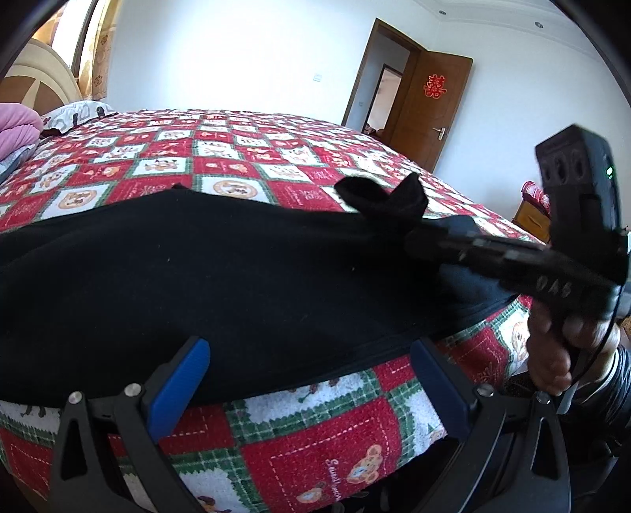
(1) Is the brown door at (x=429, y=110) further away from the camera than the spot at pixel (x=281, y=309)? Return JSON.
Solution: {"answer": true}
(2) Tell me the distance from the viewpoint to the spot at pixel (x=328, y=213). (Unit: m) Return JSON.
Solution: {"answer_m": 0.229}
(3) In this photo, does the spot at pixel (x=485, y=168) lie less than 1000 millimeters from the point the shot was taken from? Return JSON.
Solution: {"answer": false}
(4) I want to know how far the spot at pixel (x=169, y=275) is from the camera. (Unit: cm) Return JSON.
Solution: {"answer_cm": 13.1}
